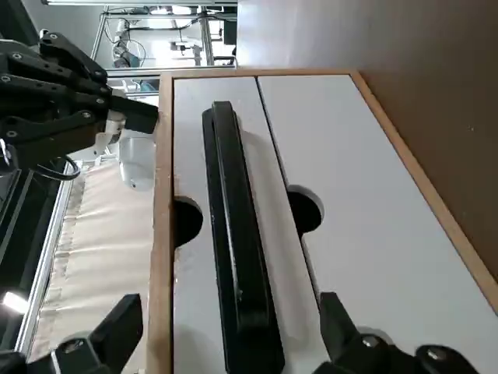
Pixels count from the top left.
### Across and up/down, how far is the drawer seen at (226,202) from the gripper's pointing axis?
left by 4 millimetres; up by 45 millimetres

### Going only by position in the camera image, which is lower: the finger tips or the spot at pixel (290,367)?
the spot at pixel (290,367)

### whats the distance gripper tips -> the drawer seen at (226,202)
48 millimetres

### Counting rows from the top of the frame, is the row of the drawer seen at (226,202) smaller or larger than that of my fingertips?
smaller

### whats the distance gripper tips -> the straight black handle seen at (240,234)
31 millimetres

